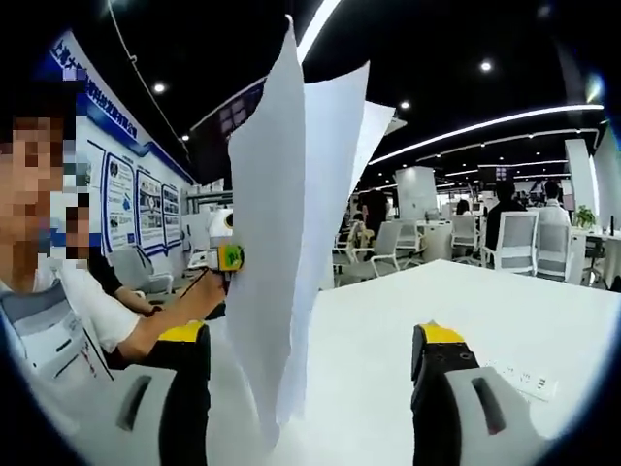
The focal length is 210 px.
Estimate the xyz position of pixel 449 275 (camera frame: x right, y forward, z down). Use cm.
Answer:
(55.7, 67.2, 15.8)

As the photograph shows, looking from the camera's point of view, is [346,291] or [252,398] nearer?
[252,398]

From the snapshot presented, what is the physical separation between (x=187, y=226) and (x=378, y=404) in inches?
188.47

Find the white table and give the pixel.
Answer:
[408, 321]

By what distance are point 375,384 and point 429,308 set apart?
1.031ft

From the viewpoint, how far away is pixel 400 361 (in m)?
0.29

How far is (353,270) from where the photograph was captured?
2.17 metres

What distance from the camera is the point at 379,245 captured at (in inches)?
89.18

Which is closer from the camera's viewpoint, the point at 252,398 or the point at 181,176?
the point at 252,398

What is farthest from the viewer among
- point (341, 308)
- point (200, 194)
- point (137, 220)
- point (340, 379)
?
point (200, 194)

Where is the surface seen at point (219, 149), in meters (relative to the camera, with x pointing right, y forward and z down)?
(-0.435, 0.844, -0.414)

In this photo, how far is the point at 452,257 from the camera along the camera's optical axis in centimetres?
317.2

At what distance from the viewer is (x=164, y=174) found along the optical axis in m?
2.93

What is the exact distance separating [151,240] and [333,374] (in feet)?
10.46

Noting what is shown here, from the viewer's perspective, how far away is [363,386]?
0.25 meters

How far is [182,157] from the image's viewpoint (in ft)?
13.13

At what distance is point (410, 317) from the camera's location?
43.7 cm

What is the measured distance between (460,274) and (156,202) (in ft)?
12.35
